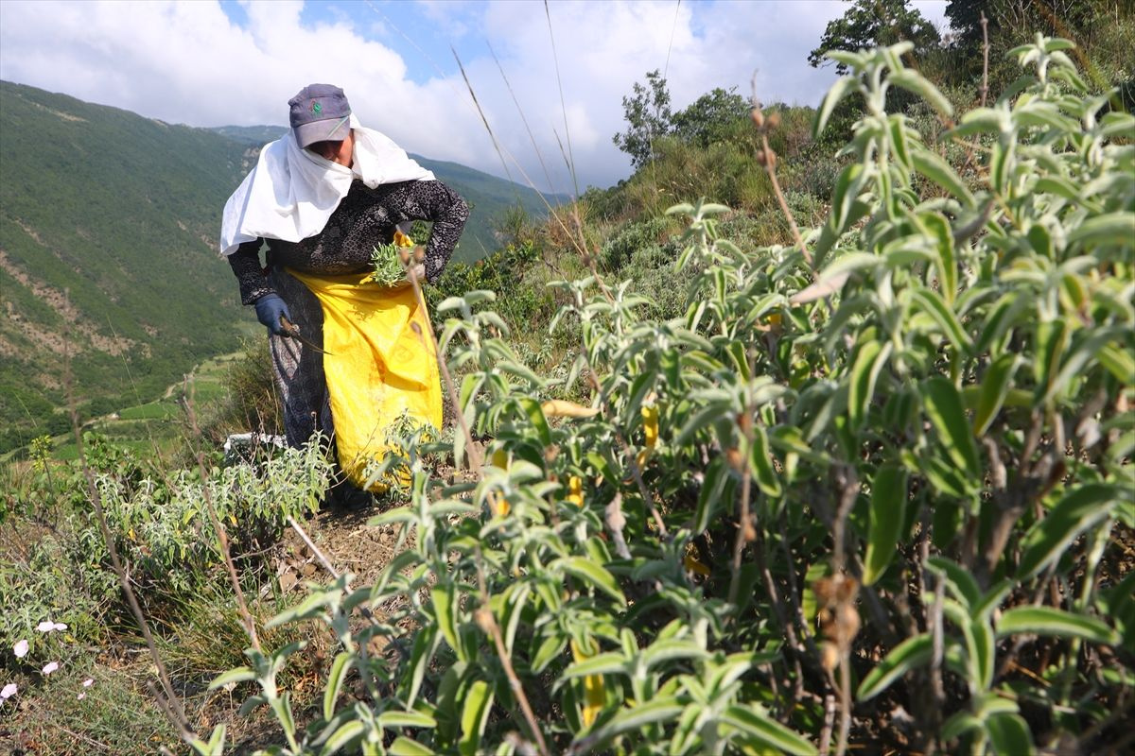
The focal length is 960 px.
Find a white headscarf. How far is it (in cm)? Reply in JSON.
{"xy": [306, 188], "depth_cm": 351.3}
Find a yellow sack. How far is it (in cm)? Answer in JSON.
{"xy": [375, 365], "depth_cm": 360.9}
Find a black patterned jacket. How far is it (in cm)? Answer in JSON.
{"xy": [359, 234], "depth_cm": 357.8}
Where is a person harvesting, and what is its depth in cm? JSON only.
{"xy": [333, 274], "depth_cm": 367.0}
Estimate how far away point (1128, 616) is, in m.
1.490
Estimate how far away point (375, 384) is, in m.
3.594
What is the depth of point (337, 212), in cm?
357.0
